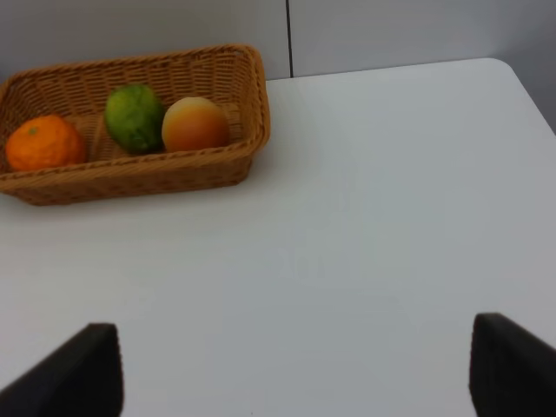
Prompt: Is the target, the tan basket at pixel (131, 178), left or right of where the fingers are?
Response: It's left for the tan basket at pixel (131, 178).

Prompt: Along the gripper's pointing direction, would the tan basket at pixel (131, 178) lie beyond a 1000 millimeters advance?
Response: No

